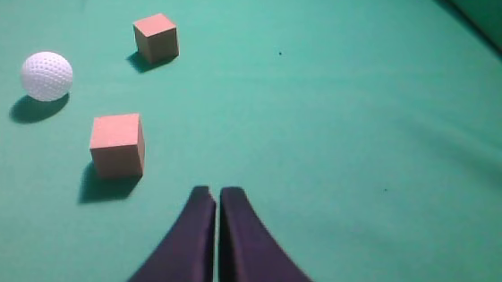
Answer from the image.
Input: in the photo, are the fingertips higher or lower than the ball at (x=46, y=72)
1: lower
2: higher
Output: 1
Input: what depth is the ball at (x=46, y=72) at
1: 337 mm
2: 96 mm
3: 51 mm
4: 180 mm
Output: 1
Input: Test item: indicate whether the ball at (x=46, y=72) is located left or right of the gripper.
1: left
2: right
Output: 1
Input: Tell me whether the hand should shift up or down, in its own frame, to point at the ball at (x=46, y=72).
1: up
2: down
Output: 2
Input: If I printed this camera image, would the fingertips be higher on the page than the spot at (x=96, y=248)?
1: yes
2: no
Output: 1
